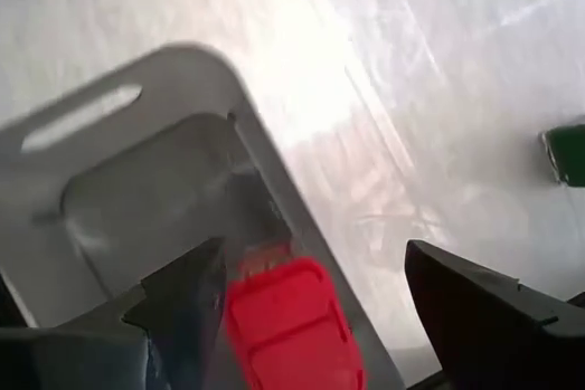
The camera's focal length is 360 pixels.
> Is the red-capped jar at (286, 323) left or right of the gripper, and by how much?
Left 1.1 cm
> Relative to the claw's center line in the wrist camera, how far up or down is the red-capped jar at (286, 323)?
Down 5.0 cm
> What's the approach distance from the fingertips to the red-capped jar at (286, 323)?
2.6 cm
